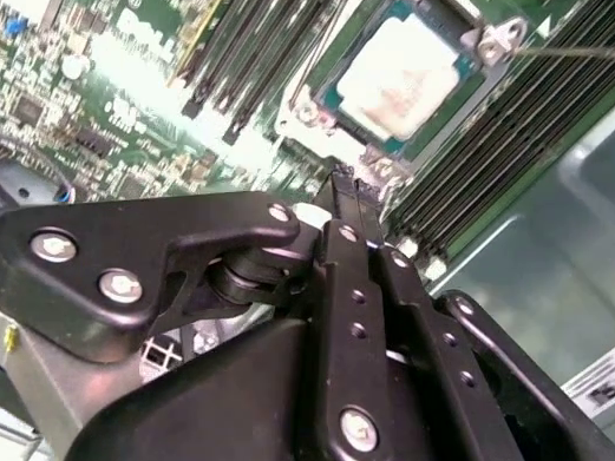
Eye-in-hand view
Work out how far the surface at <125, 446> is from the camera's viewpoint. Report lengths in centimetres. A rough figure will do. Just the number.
5

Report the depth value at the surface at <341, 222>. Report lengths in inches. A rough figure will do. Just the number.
5

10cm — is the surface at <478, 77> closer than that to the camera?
Nope

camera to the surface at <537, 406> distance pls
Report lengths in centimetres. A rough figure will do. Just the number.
10

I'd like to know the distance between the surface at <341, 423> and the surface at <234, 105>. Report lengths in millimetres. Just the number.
178

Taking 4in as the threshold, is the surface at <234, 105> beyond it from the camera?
Yep

